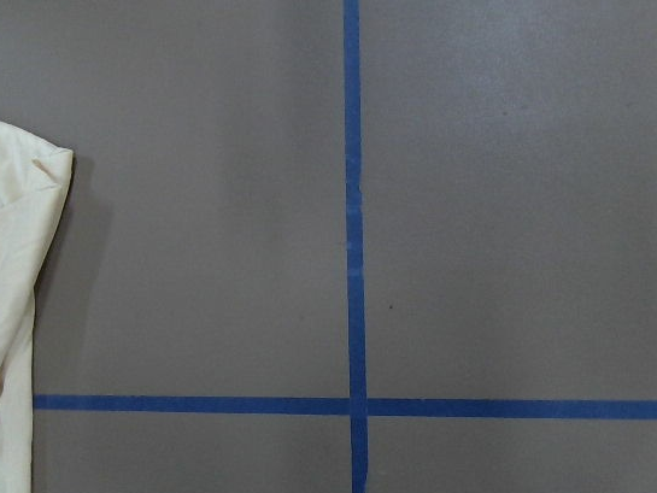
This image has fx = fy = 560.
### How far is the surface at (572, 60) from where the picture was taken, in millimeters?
316 mm.

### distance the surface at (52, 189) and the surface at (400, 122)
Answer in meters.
0.226 m.

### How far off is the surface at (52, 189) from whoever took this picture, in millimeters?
361 mm.

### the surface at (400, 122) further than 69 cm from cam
No.

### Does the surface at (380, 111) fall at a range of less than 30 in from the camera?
Yes.

